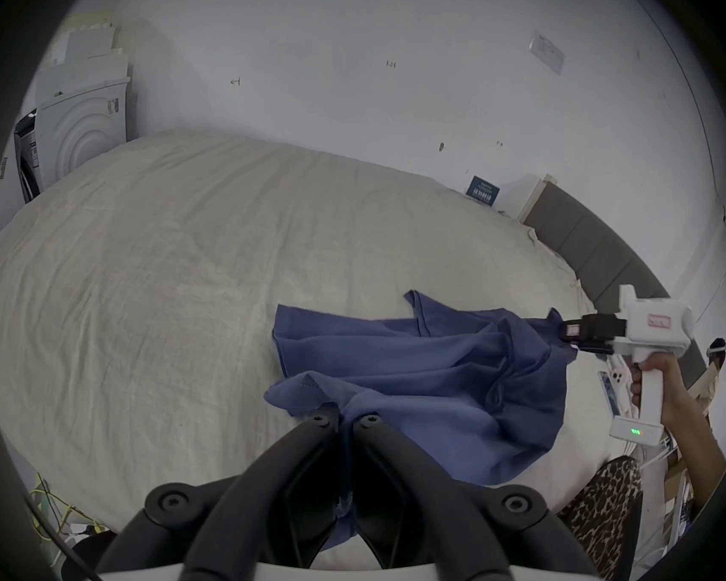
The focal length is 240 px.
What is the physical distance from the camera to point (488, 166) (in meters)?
1.02

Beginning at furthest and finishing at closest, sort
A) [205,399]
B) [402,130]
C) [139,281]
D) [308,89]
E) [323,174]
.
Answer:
[402,130]
[308,89]
[323,174]
[139,281]
[205,399]

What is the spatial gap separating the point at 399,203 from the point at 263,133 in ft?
2.53

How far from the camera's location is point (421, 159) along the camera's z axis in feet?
3.33

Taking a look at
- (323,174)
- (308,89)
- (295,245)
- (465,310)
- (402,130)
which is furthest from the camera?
(402,130)

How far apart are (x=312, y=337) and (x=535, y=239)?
3.556ft

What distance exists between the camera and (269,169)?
580mm

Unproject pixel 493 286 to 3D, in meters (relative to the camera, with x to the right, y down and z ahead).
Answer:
(0.291, -0.011, 0.491)

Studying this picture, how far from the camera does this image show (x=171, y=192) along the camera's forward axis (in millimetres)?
377

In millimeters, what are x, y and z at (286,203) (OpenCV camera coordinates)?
(-152, -177, 453)

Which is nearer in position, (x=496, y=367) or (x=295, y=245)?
(x=496, y=367)

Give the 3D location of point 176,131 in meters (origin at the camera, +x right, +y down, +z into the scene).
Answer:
(-0.864, -0.771, 0.746)

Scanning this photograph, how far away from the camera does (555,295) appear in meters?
0.60

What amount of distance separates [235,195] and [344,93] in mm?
767

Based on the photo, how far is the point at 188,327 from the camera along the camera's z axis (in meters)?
0.22

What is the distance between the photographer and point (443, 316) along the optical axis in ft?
1.17

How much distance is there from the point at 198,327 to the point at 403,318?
26.3cm

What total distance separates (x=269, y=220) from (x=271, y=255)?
0.321ft

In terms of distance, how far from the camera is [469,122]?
87.8cm

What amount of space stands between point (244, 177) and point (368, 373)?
0.53 metres

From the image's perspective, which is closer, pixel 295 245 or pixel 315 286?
pixel 315 286

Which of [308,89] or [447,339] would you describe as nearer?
[447,339]

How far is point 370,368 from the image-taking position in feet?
0.80
